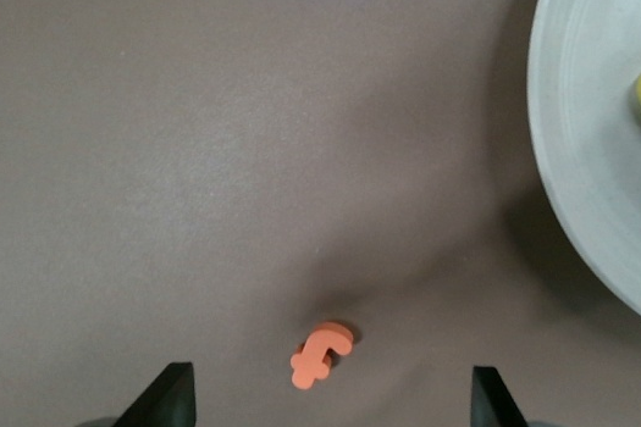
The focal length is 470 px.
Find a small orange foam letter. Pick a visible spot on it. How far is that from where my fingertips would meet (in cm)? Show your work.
Where the fingertips would meet: pixel (337, 376), depth: about 16.4 cm
Small orange foam letter: pixel (311, 364), depth: about 19.6 cm
Forward = object depth - fingertip depth = 19.6 - 16.4 = 3.2 cm
Right of the fingertips: about -1.3 cm
Down from the fingertips: about 0.7 cm
Total distance = sqrt(forward^2 + right^2 + down^2) = sqrt(3.2^2 + (-1.3)^2 + 0.7^2) = 3.5 cm
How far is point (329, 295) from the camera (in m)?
0.198
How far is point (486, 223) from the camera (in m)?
0.187
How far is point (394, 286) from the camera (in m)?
0.195
